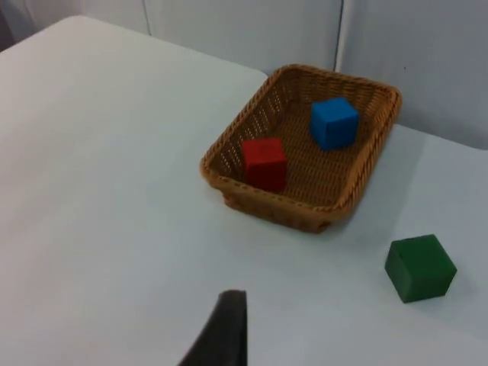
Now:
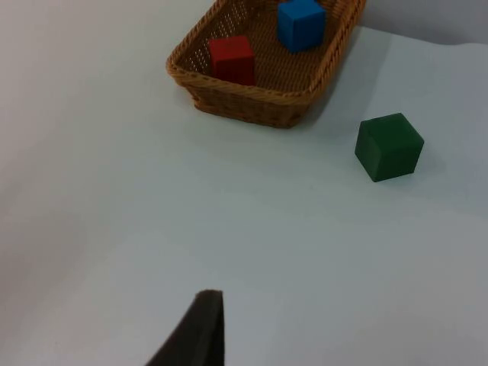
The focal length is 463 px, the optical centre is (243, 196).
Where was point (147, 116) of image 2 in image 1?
[178, 210]
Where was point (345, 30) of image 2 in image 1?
[378, 137]
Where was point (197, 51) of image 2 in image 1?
[231, 149]
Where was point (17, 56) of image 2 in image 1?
[58, 137]
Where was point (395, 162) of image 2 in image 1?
[426, 288]
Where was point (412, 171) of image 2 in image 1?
[443, 294]
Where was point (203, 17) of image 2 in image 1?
[238, 115]
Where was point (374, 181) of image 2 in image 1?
[404, 302]
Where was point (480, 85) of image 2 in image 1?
out of view
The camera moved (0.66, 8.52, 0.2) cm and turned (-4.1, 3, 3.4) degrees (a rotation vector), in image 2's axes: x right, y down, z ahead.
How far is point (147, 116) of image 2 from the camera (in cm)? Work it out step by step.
Match in image 1: (178, 210)
Lens distortion: small
With the camera's turn undone = (178, 210) rotated by (4.1, -3, -3.4) degrees = (153, 181)
Disparity in y = 181 - 116 = 65 px
Pixels from centre = 181 - 196 = -15 px
Depth = (focal length * move down - pixels from centre * move ahead) / disparity = (463 * 8.52 - (-15) * 0.2) / 65 = (3944.76 - (-3)) / 65 = 3947.76 / 65 = 60.7 cm
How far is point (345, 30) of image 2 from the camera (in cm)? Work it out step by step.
Match in image 1: (378, 137)
Lens distortion: small
With the camera's turn undone = (378, 137) rotated by (4.1, -3, -3.4) degrees = (349, 97)
Disparity in y = 97 - 30 = 67 px
Pixels from centre = 97 - 196 = -99 px
Depth = (focal length * move down - pixels from centre * move ahead) / disparity = (463 * 8.52 - (-99) * 0.2) / 67 = (3944.76 - (-19.8)) / 67 = 3964.56 / 67 = 59.2 cm
